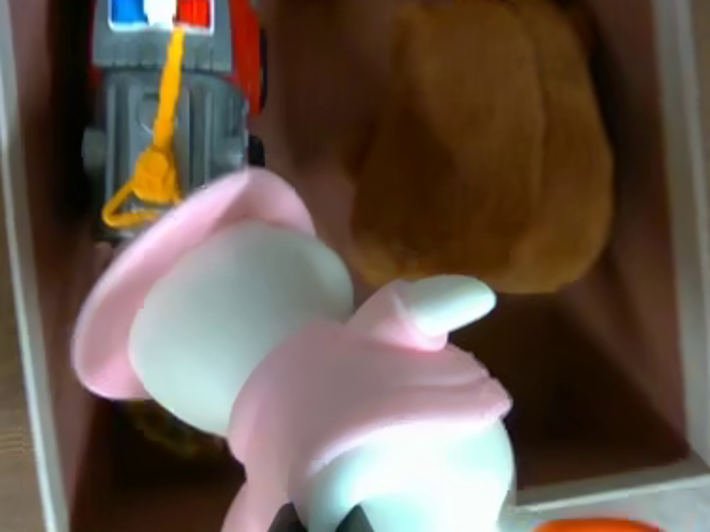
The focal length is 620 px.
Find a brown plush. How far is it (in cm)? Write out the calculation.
Location: (483, 184)
Edge pixels: (376, 130), (608, 146)
Size in pixels = sqrt((608 - 376)**2 + (146 - 130)**2) = 233 px
Real size ~ 7.6 cm
Distance from the camera = focal length * real size / size in pixels = 620 * 7.6 / 233 = 20.2 cm
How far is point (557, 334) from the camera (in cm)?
26.9
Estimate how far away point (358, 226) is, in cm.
22.3
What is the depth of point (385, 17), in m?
0.258
